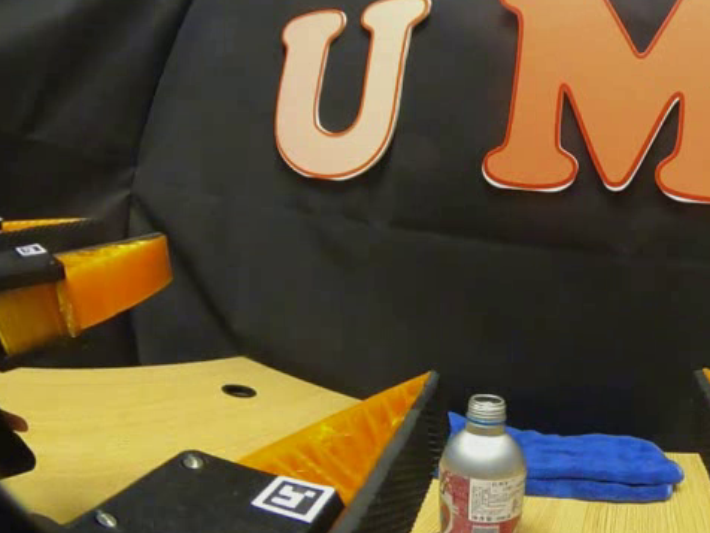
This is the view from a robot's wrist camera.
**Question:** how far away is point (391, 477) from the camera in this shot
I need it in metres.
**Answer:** Roughly 0.110 m from the viewpoint.

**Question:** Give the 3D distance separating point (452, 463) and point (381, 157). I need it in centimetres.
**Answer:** Just about 51.6 cm.

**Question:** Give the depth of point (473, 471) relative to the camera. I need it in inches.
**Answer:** It's roughly 12.5 in from the lens.

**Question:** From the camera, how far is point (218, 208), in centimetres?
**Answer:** Roughly 98.8 cm from the viewpoint.

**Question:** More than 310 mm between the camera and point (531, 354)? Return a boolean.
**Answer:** true

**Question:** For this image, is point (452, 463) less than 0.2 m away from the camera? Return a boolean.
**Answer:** false

